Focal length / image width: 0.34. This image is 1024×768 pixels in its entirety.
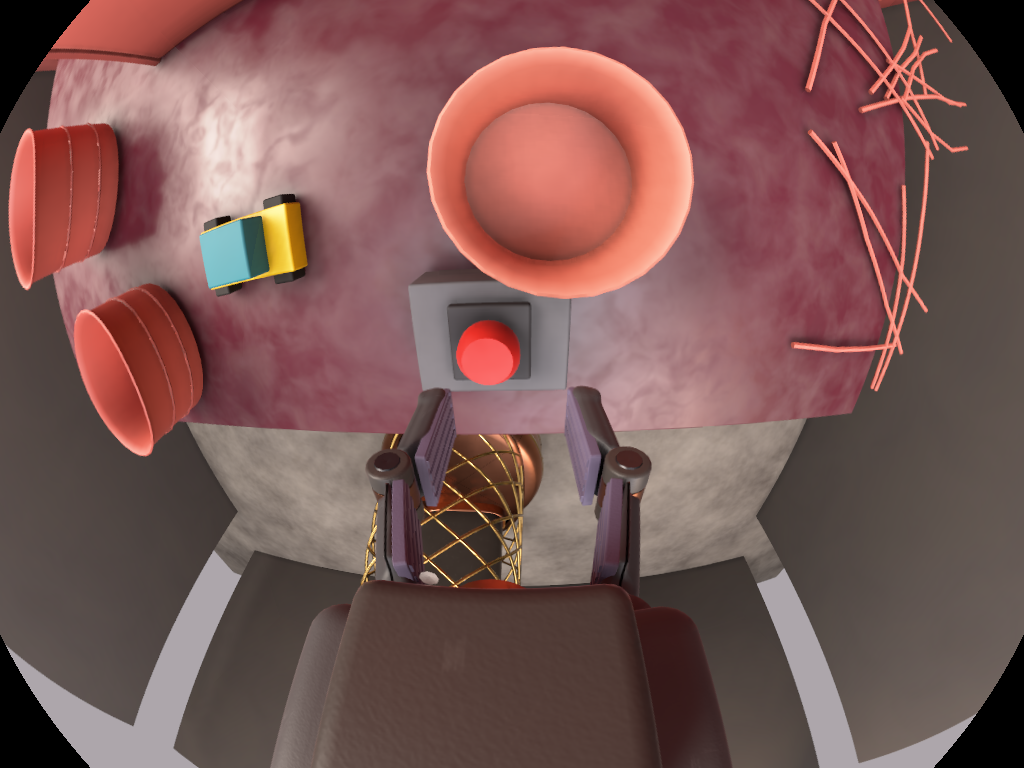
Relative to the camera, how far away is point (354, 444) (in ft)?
4.184

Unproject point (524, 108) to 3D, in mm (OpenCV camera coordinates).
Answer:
(8, -178, 172)

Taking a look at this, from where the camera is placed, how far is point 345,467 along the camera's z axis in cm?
134.1

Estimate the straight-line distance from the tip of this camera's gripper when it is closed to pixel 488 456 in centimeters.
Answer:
92.0

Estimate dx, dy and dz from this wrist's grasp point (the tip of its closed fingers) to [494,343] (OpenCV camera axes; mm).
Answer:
(-8, -40, 45)

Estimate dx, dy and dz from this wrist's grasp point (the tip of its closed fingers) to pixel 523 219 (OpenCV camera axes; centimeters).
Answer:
(0.9, -12.9, 7.9)

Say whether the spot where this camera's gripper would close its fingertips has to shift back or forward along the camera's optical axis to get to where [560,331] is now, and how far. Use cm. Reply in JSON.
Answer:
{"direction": "forward", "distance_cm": 7.6}

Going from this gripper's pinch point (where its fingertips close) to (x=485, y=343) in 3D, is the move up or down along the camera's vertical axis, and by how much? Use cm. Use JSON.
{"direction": "up", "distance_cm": 4.0}

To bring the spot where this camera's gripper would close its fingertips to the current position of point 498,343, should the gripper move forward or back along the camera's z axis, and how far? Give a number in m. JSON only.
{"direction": "forward", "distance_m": 0.045}

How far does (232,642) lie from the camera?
1172 millimetres

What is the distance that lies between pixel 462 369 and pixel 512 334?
0.112 feet

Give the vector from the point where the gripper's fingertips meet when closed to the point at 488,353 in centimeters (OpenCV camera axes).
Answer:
(-1.2, -3.5, 4.8)

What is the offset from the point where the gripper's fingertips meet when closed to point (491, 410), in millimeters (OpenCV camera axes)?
(-17, 4, 159)

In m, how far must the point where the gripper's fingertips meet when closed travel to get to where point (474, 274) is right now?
0.122

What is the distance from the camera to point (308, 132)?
6.98 inches

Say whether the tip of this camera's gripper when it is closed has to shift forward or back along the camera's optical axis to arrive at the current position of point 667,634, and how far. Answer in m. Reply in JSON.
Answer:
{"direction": "back", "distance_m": 0.094}

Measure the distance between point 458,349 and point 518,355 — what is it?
0.033 meters

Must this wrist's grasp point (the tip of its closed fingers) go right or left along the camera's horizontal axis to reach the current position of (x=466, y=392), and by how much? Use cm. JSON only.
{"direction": "left", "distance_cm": 3.7}

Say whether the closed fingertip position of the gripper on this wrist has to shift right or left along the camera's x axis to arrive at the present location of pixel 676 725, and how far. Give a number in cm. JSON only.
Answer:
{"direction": "right", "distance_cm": 2.4}

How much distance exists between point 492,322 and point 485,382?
3.4cm
